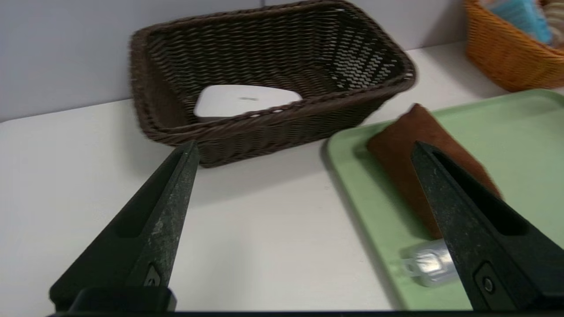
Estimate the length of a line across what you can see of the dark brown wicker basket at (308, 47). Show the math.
Real span ≈ 29.1 cm
Edges: (135, 106), (399, 47)
Span in pixels = sqrt((399 - 135)^2 + (106 - 47)^2) = 271 px
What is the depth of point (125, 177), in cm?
33.6
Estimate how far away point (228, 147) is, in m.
0.306
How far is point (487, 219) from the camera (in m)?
0.078
